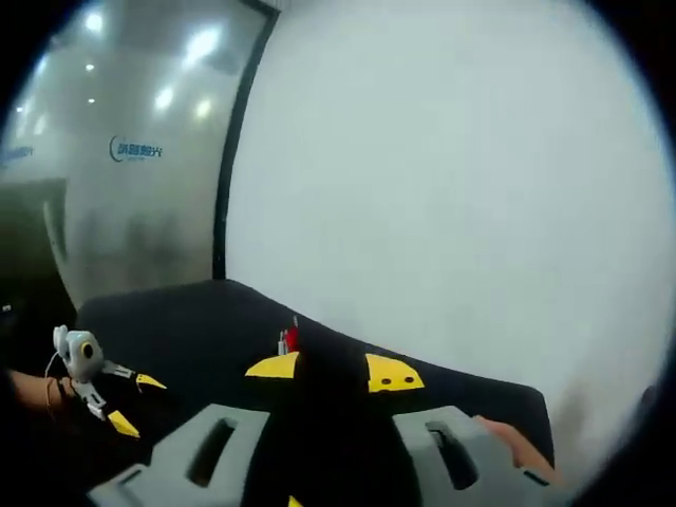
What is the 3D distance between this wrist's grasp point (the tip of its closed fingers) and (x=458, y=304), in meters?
0.408

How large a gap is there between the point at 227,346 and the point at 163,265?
0.558 m

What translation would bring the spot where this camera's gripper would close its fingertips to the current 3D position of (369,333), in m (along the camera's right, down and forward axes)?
(0.080, 0.160, 0.439)

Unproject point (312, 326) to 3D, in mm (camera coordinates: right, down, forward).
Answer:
(-66, 216, 625)

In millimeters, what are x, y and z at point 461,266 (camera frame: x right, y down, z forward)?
(271, 30, 427)

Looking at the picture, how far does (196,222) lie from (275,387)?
0.960 metres

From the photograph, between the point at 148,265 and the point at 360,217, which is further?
the point at 148,265

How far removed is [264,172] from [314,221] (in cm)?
29.8

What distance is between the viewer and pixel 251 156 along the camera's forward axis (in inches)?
30.94

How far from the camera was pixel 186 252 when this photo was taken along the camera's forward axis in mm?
810

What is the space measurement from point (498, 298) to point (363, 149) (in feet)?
1.569

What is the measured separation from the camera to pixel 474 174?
39.0 cm

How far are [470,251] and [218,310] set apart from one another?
2.325 ft

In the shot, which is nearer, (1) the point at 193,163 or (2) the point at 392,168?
(2) the point at 392,168

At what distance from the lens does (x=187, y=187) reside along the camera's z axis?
0.751 meters

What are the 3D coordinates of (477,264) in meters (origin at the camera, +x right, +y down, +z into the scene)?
(0.303, 0.025, 0.406)

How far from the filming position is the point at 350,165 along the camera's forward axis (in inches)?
21.84

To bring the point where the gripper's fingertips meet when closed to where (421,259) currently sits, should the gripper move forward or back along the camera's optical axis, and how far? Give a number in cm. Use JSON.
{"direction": "forward", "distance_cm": 34.9}

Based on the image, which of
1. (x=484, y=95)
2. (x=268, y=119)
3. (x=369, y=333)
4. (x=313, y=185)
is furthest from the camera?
(x=268, y=119)

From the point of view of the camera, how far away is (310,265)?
657mm

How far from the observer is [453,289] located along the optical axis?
439mm

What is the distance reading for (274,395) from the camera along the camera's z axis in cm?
6.6

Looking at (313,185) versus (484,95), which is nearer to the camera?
(484,95)

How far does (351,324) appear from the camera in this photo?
0.595 meters

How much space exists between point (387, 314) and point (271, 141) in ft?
2.248

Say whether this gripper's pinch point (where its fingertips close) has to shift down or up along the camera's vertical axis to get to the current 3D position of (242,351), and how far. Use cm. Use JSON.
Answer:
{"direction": "down", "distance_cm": 17.2}

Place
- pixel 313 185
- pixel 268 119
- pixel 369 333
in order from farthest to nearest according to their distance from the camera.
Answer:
1. pixel 268 119
2. pixel 313 185
3. pixel 369 333
